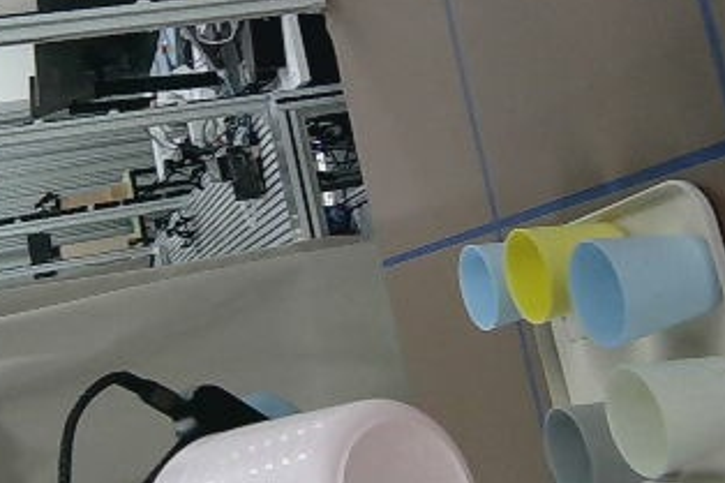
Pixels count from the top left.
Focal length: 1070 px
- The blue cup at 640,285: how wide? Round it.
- Approximately 3 in
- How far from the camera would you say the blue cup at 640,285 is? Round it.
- Approximately 30 in
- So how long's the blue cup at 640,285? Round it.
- Approximately 4 in
